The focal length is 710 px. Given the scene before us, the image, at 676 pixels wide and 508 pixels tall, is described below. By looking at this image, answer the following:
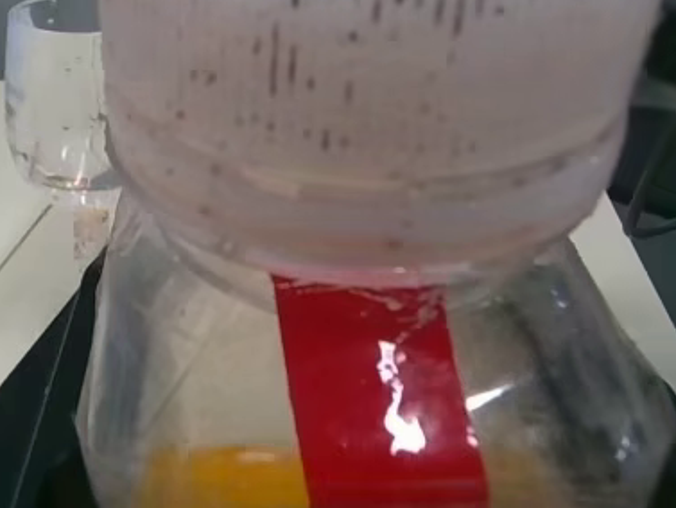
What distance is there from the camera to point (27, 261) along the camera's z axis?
0.38 m

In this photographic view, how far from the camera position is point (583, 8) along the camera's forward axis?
5.8cm

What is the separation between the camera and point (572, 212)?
68mm

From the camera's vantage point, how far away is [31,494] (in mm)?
58

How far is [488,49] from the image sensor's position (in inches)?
2.26

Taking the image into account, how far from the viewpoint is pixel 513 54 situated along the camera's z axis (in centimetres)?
5.8

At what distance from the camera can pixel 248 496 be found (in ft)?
0.20

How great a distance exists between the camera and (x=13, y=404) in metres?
0.06
